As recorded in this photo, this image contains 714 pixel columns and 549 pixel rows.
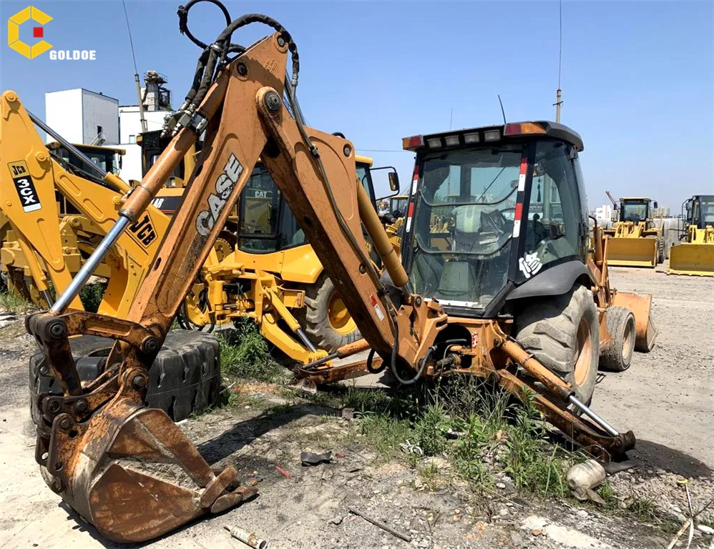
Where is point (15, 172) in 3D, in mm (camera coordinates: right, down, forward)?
(-3434, -1025, 5598)

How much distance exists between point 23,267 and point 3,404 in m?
4.27

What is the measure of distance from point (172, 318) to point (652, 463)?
3467 mm

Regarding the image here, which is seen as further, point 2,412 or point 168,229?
point 2,412

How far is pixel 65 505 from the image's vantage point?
322 cm

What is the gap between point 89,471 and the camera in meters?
2.51

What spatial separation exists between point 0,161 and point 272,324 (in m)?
3.18

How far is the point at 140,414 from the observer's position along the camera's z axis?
264 cm

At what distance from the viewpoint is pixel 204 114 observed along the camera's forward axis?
2973 millimetres

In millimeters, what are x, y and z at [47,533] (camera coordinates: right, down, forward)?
(-1638, 1372, 2947)

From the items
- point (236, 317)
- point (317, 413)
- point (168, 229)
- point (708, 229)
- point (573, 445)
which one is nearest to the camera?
point (168, 229)

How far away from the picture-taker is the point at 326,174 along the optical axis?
352cm

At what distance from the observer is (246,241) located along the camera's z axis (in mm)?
7074

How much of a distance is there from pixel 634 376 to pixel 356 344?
345 centimetres

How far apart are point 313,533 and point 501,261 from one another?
8.24ft

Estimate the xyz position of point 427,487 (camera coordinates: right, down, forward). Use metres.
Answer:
(0.42, 1.26, 3.29)

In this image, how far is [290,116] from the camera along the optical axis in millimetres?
3326

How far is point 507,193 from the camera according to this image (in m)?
4.48

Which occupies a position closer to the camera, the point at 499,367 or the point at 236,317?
the point at 499,367

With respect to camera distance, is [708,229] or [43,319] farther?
[708,229]

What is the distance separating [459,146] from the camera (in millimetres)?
4648

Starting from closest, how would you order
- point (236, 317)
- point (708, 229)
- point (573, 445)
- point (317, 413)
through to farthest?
point (573, 445) → point (317, 413) → point (236, 317) → point (708, 229)

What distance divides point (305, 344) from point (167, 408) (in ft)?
7.17
